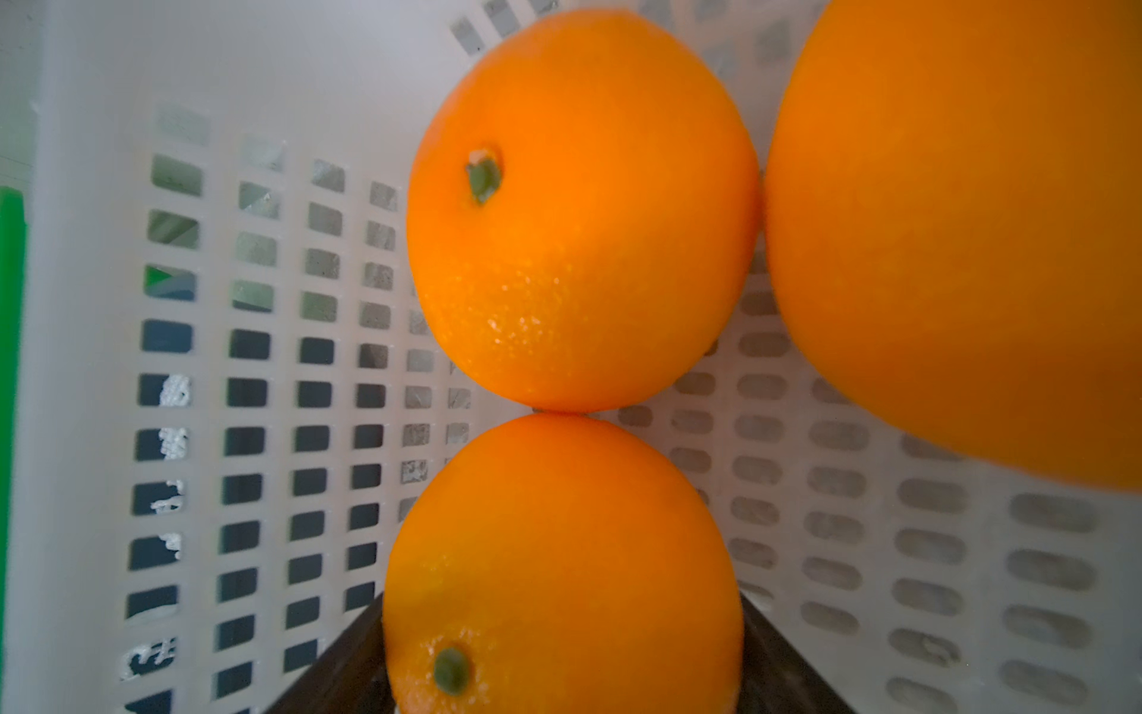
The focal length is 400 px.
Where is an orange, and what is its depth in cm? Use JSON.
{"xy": [557, 543], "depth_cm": 6.1}
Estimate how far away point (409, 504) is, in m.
0.123
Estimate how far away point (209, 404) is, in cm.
8.9
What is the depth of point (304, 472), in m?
0.105
